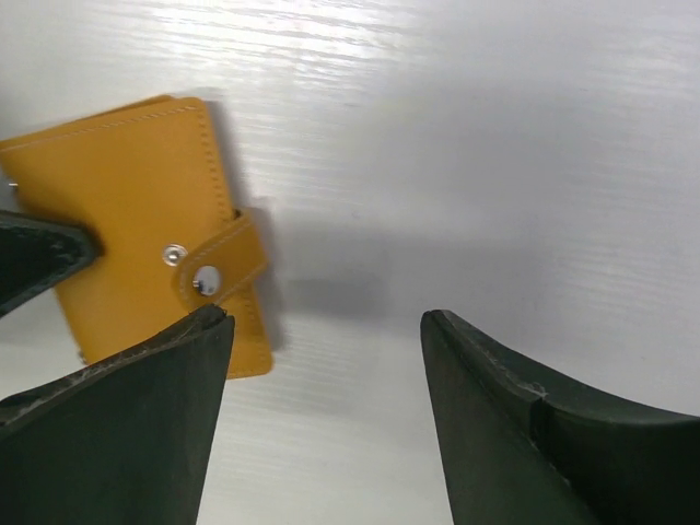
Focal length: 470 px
Input: Robot, how far forward along the tool axis is the card holder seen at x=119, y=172 from your fingertips? Reply in plain English.
Output: That'd be 51 mm.
Input: L/R offset to the card holder from the tips? Reply in plain English.
Output: From here, 74 mm to the left.
